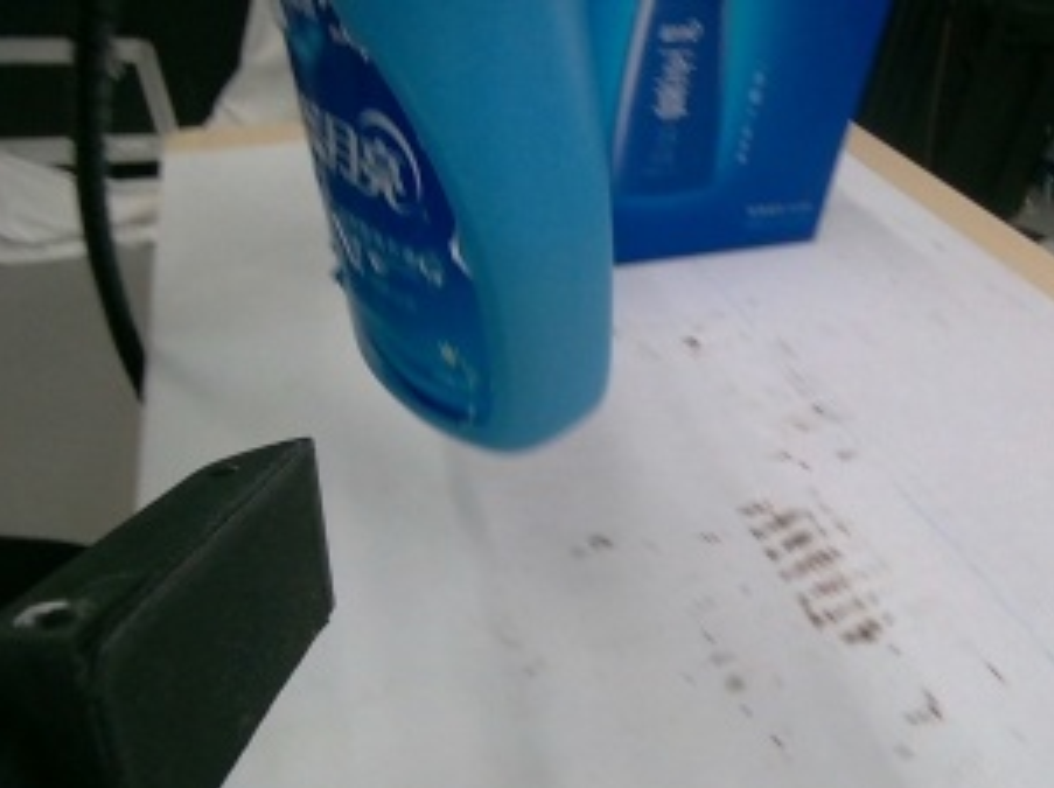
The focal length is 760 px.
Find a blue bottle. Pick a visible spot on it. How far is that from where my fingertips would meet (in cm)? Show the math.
Where the fingertips would meet: at (685, 464), depth ≈ 11.2 cm
Blue bottle: at (442, 82), depth ≈ 12.4 cm
Forward = object depth - fingertip depth = 12.4 - 11.2 = 1.2 cm
Right of the fingertips ≈ -3.9 cm
Down from the fingertips ≈ -6.2 cm
Distance = √(forward² + right² + down²) = √(1.2² + (-3.9)² + (-6.2)²) = 7.4 cm
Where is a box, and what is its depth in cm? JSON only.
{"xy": [733, 75], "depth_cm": 39.9}
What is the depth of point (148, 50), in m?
1.59
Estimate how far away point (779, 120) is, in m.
0.43
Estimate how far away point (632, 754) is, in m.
0.24
